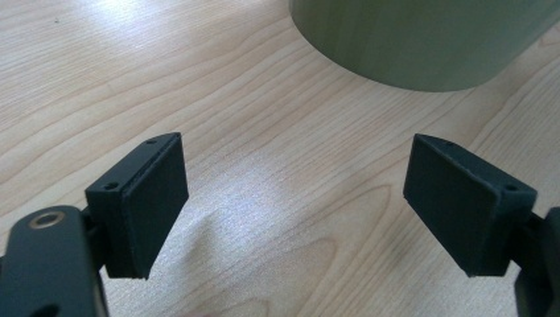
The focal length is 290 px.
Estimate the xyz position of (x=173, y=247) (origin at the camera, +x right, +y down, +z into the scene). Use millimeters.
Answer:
(-43, 36, 116)

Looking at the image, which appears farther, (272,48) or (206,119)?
(272,48)

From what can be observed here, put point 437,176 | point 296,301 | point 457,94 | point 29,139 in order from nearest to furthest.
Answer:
point 437,176
point 296,301
point 29,139
point 457,94

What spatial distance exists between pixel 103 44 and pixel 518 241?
0.705ft

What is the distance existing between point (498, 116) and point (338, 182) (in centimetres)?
11.0

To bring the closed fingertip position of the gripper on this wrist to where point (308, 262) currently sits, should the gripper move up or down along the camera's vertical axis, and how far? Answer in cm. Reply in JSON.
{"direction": "down", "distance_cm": 4.7}

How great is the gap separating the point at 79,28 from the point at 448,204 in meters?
0.221

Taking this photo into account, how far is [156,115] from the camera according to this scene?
0.149m

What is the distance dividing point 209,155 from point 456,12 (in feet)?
0.426

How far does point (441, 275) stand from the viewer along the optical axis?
118 mm

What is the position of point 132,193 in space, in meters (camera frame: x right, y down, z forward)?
(-0.035, 0.008, 0.069)

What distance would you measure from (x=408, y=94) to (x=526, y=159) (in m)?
0.070

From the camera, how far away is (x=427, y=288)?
11.5cm

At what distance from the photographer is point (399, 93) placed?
17.0 centimetres

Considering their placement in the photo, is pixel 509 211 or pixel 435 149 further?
pixel 435 149

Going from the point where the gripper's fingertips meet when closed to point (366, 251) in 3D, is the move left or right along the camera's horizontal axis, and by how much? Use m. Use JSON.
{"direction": "right", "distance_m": 0.032}

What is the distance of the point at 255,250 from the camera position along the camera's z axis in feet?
0.387

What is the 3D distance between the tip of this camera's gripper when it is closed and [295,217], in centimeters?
3.6

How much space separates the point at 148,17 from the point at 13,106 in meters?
0.093

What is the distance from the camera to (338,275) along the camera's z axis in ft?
0.379

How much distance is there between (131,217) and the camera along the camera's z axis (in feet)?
0.225

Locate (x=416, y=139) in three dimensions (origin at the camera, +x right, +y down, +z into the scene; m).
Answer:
(0.047, -0.007, 0.099)

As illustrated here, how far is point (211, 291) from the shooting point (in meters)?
0.109

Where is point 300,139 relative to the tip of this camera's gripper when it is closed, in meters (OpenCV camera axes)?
(0.006, -0.005, 0.040)

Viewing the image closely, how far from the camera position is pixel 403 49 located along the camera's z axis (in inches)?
5.85

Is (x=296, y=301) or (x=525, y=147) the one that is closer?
(x=296, y=301)

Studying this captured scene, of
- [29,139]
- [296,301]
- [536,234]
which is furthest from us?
[29,139]
